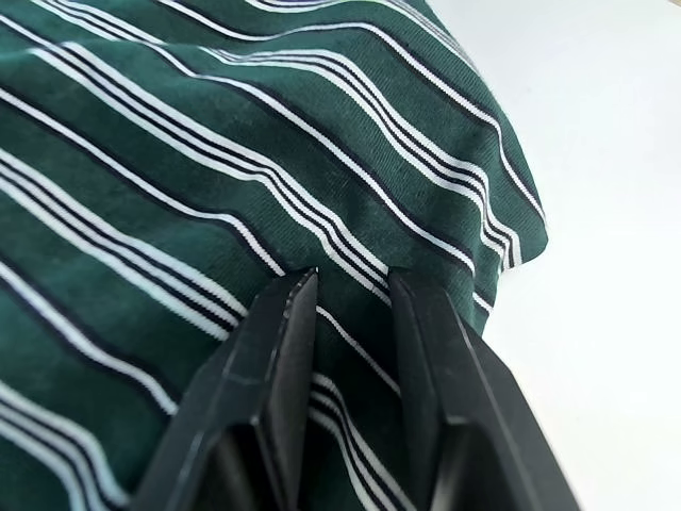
(1) Estimate depth: the point at (413,30).
a. 2.6 inches
b. 4.2 inches
c. 1.6 inches
d. 0.9 inches
Solution: b
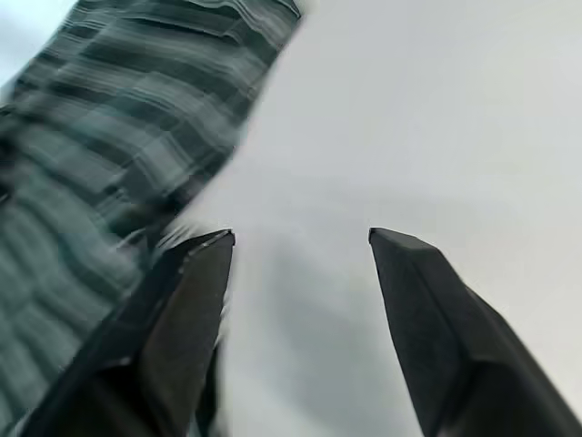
(2) Estimate depth: the point at (50,155).
a. 4.3 inches
b. 9.0 inches
Solution: b
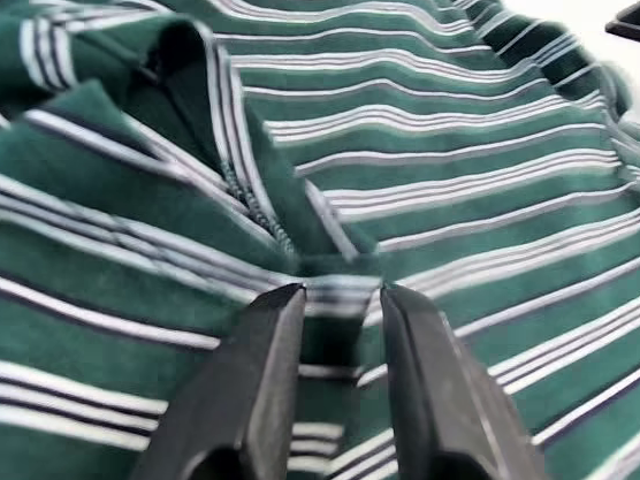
(3) Estimate depth: the point at (597,286).
a. 1.2 inches
b. 5.6 inches
c. 2.6 inches
d. 0.6 inches
Solution: b
